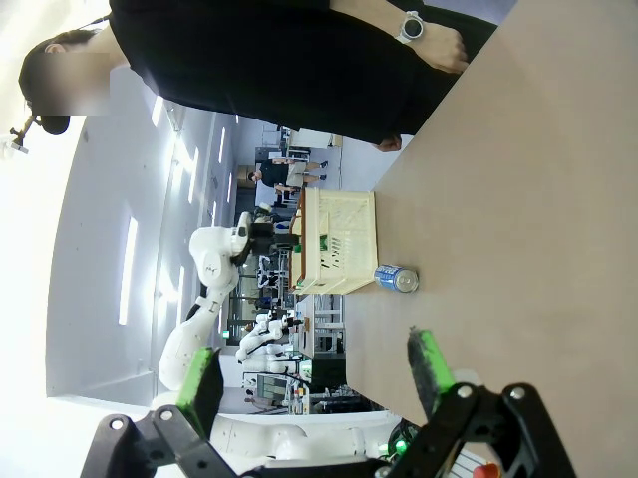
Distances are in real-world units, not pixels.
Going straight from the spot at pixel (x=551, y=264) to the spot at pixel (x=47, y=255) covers 252.6 cm.
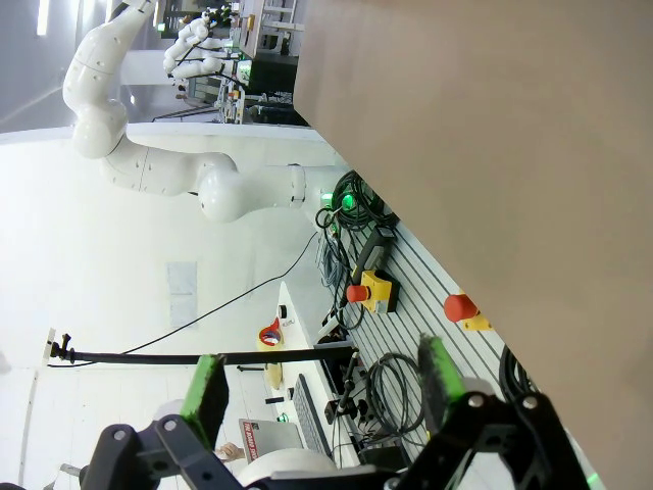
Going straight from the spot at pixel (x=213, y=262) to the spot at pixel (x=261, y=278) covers 19.9 cm.
